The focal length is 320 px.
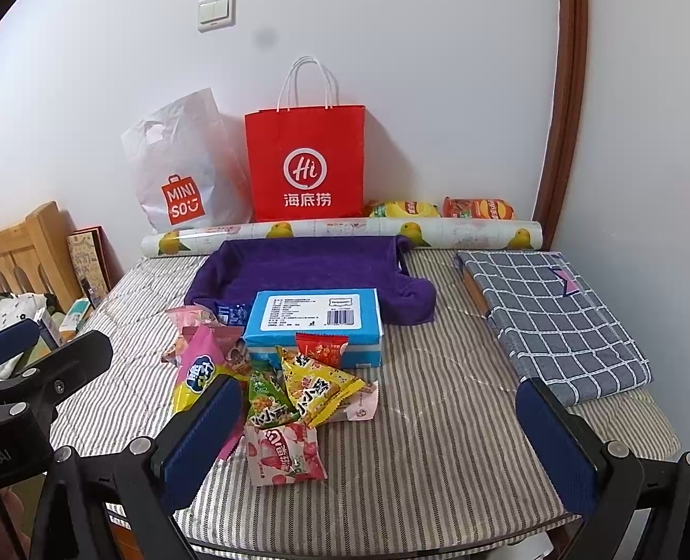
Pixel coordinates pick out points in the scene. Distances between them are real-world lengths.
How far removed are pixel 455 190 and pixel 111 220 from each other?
97.2 centimetres

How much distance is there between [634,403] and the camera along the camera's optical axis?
10.67 inches

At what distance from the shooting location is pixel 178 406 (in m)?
0.269

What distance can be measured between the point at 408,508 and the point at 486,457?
9.5 centimetres

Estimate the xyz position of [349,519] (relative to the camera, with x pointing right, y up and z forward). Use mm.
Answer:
(-2, -207, 222)

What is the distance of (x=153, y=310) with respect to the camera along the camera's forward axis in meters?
0.482

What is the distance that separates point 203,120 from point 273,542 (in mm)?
652

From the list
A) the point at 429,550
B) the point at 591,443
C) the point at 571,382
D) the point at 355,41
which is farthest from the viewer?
the point at 355,41

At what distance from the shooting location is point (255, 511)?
226mm

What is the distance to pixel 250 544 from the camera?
199 mm

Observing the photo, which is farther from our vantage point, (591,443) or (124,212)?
(124,212)

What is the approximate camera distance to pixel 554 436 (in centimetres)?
6.9

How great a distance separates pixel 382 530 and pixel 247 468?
0.458 ft

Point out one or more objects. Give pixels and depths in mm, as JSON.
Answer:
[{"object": "basket", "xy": [310, 265], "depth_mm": 582}, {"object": "blue box", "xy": [316, 319], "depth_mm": 365}, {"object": "strawberry packet", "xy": [284, 455], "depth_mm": 267}]

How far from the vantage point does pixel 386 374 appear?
36.7 centimetres

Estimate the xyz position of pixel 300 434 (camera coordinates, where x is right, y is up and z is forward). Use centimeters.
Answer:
(-4.6, -14.6, 27.9)

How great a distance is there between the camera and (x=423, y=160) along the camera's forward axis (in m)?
0.689

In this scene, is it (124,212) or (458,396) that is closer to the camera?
(458,396)
